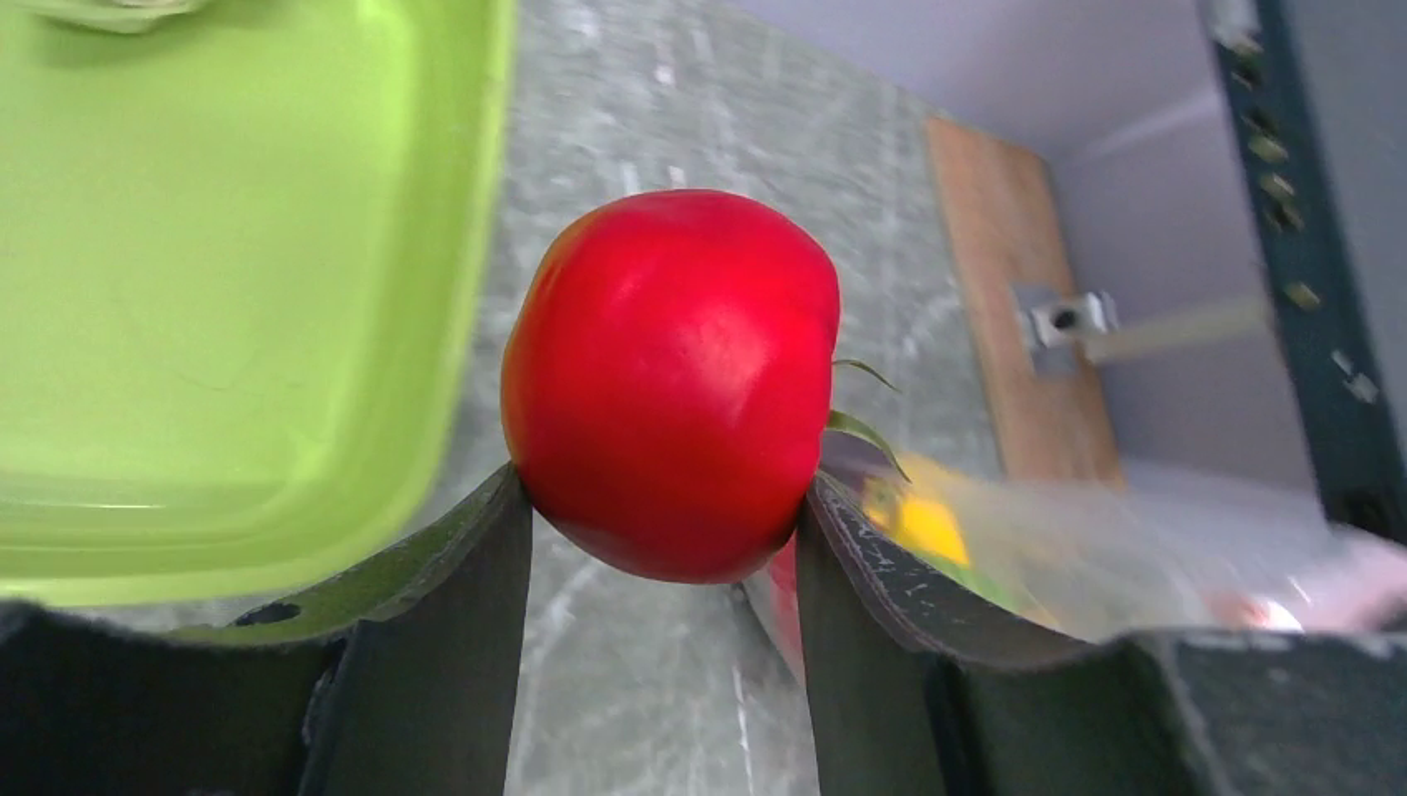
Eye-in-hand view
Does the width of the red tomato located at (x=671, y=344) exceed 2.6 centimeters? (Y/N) Y
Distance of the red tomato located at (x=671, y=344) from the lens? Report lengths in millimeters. Somewhere near 117 millimeters.
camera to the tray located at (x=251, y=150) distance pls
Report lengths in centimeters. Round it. 33 centimeters.
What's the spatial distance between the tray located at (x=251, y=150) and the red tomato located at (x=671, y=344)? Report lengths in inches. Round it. roughly 12 inches
